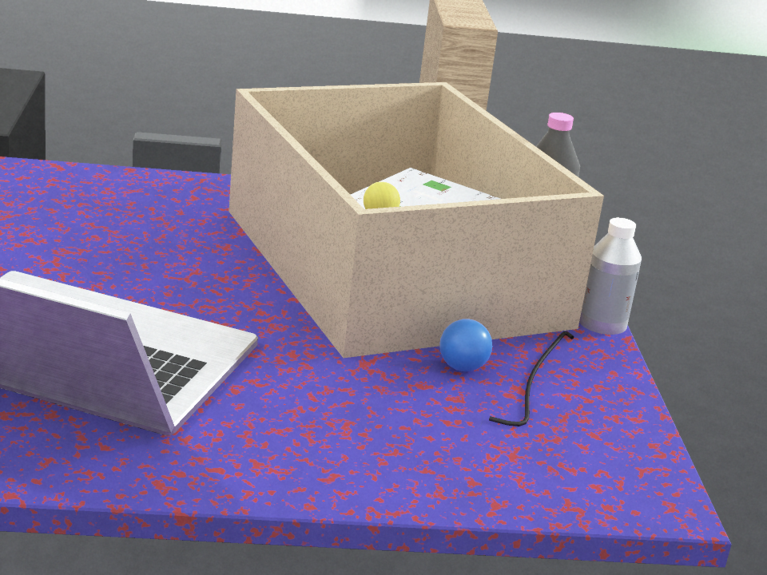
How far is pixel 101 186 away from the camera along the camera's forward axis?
177.3 cm

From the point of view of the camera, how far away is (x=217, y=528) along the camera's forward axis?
1155 mm

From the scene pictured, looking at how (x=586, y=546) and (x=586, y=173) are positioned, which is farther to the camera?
(x=586, y=173)

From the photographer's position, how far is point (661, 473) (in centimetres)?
128.7

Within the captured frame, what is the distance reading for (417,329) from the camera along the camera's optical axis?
144.8 centimetres

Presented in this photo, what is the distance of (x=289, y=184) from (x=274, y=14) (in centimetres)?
456.2

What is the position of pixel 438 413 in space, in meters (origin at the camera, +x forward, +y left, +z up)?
(1.342, -0.056, -0.129)

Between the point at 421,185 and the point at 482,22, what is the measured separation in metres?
2.678

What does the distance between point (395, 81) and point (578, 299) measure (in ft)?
12.493

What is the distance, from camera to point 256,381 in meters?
1.360

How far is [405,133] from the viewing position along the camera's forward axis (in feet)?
5.865

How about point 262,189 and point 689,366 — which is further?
point 689,366

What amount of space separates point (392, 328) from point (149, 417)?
1.032 ft

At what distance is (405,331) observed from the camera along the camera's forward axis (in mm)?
1442

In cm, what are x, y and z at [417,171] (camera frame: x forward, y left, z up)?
(166.6, -4.3, 14.7)

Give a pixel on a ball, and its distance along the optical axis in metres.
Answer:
(466, 345), 1.391 metres

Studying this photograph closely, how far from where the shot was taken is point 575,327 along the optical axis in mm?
1544

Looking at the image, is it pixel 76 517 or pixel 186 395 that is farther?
pixel 186 395
